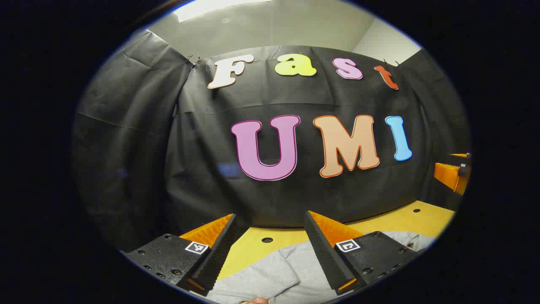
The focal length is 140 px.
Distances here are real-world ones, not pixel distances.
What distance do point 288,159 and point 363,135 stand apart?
401mm

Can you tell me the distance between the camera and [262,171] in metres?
0.604

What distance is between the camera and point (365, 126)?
547mm

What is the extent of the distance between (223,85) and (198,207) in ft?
2.614

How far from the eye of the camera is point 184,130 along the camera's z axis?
0.641 m

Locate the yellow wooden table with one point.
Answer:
(405,219)

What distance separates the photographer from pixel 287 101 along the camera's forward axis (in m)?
0.619

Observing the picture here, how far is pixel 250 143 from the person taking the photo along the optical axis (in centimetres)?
62.5

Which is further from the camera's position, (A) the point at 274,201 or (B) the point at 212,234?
(A) the point at 274,201

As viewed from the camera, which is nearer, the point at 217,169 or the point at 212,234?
the point at 212,234

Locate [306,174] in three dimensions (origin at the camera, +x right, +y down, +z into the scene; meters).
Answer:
(0.161, 0.102, 0.574)

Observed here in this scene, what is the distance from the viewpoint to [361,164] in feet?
1.779

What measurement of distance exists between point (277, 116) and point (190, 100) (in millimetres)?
540

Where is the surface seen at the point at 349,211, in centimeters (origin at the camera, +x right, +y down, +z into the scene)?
(41.1, 33.7, 55.7)

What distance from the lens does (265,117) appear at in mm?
627

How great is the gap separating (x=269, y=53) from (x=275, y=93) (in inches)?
16.58

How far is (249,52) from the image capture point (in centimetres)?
69.6

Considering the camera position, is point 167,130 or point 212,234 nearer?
point 212,234
